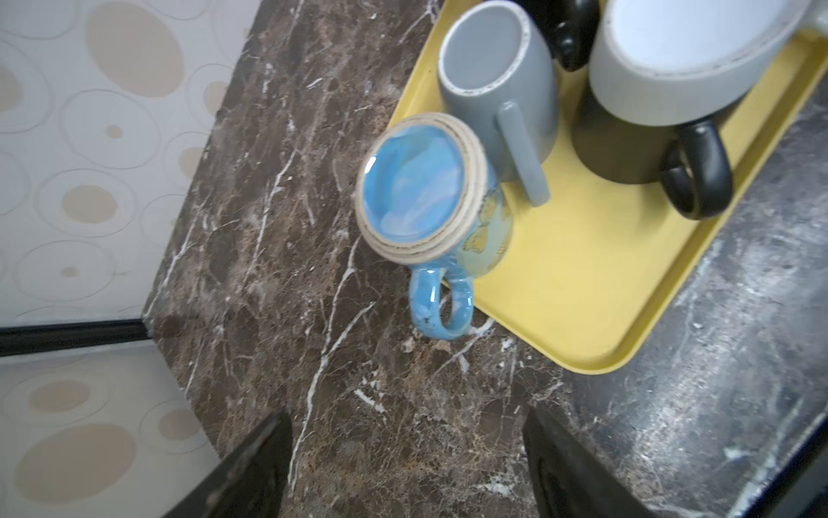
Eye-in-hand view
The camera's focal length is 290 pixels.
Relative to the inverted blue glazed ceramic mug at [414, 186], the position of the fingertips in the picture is lower.
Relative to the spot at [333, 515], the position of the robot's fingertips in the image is higher.
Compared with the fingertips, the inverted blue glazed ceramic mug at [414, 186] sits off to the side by 4 millimeters right.
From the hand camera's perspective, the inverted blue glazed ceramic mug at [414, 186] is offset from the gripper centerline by 49 millimeters up.
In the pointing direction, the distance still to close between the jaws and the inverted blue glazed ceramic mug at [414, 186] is 99 millimeters.
